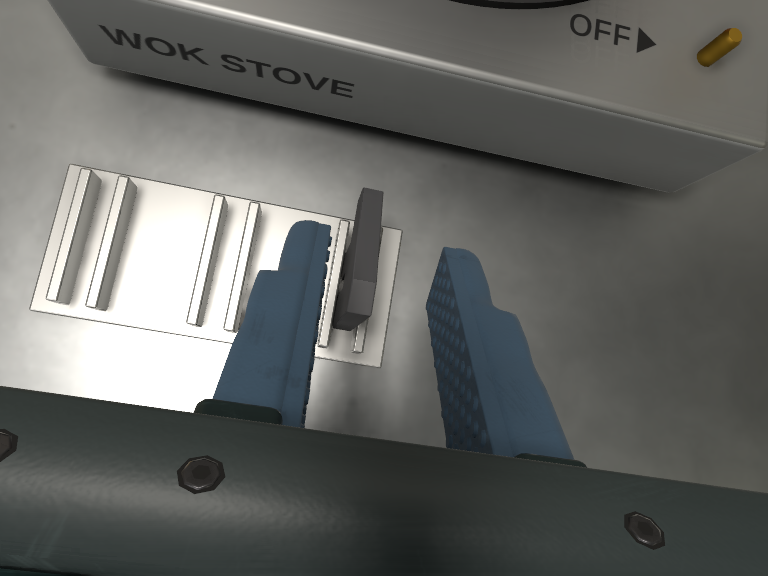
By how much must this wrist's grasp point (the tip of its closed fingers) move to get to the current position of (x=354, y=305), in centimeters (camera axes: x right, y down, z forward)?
(-0.9, 1.2, 3.8)

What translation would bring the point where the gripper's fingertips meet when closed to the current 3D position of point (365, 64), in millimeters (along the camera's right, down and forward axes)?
(-6, -83, 64)

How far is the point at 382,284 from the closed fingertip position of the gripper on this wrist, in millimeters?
116

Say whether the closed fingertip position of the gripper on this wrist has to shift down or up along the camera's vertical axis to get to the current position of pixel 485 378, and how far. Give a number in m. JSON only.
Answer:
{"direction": "down", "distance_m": 0.023}

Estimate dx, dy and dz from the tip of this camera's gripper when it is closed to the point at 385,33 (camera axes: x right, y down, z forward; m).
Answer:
(0.002, -0.092, 0.058)

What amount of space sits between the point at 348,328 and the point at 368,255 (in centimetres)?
5.7

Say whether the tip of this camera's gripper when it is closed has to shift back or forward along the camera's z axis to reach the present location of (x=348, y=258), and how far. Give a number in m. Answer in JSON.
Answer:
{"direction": "forward", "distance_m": 0.082}

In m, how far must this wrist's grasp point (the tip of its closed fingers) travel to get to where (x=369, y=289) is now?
0.04

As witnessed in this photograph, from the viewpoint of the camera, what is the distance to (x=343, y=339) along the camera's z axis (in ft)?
0.86

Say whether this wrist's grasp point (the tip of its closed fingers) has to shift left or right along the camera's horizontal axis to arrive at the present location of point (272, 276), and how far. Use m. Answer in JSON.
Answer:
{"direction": "left", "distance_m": 0.023}

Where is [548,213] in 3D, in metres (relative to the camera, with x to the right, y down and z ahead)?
(0.088, -0.040, 0.293)

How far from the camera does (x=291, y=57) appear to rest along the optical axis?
22.0cm

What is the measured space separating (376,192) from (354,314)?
0.06m

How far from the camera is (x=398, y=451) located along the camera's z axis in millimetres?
66

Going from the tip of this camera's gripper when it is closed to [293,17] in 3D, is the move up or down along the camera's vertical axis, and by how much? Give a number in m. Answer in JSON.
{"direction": "up", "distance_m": 0.096}

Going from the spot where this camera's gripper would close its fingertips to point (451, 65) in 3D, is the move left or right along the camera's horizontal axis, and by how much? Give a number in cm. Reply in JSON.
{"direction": "right", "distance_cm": 2.7}

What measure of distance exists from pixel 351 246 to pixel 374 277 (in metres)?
0.04

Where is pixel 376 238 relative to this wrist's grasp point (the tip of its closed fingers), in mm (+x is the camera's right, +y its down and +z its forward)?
(-2, -13, 56)

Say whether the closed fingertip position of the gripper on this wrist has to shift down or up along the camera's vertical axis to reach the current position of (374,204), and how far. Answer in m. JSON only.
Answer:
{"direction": "up", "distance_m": 0.028}

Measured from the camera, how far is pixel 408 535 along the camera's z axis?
56mm
